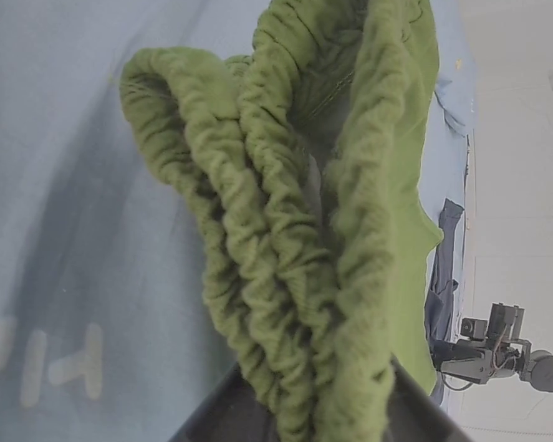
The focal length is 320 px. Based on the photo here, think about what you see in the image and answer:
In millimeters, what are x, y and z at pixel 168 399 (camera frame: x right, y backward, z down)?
(-46, -129, 76)

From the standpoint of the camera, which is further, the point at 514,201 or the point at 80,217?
the point at 514,201

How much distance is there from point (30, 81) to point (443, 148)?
0.74 m

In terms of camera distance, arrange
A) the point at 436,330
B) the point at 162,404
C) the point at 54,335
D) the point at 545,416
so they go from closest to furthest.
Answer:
1. the point at 54,335
2. the point at 162,404
3. the point at 436,330
4. the point at 545,416

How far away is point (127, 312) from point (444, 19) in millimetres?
678

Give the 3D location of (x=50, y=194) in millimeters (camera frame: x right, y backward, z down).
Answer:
(-70, -90, -6)

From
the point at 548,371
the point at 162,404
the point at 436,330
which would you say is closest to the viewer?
the point at 162,404

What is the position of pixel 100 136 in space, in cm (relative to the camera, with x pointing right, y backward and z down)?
(-6.0, -10.1, -2.7)

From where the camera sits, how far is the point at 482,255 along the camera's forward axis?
93.0 centimetres

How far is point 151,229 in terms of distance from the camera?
122mm

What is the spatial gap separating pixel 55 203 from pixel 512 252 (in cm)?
113.2

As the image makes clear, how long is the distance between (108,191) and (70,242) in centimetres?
2.1

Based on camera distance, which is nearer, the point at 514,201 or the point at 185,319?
the point at 185,319

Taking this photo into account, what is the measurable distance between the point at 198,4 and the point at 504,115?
1284mm

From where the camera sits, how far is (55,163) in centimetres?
9.1

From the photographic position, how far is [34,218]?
3.43 inches

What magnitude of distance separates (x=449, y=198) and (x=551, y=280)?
49.3 cm

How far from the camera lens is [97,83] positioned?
0.10 m

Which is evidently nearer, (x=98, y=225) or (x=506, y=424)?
(x=98, y=225)

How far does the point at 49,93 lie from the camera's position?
0.09 m

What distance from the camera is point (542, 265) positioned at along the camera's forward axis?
2.643 feet

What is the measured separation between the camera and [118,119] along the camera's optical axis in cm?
10.6

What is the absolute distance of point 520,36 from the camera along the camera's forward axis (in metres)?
1.07
